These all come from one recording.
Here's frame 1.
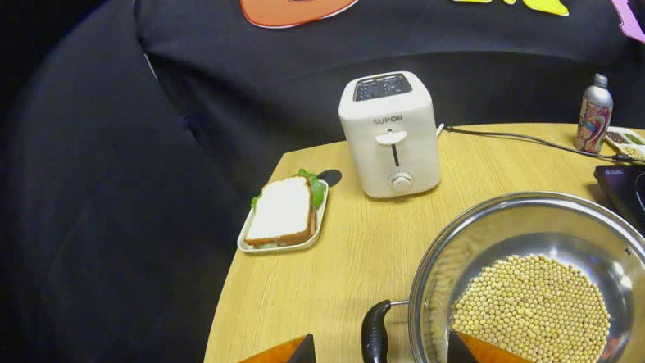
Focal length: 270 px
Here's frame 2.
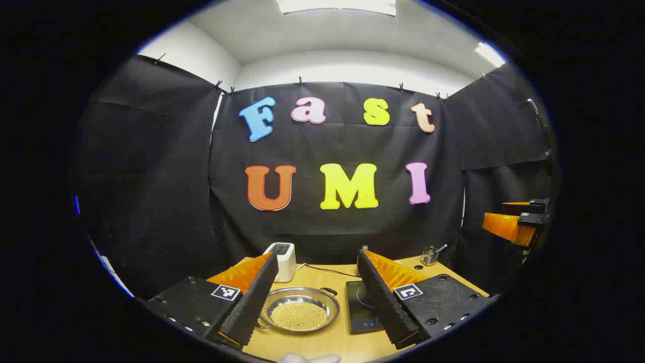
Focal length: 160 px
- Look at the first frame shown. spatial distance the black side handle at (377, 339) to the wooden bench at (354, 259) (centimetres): 13.9
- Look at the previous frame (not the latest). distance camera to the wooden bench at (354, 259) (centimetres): 30.8
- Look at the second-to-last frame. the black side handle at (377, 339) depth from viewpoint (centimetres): 17.4
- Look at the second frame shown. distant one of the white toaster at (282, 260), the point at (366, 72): point at (366, 72)
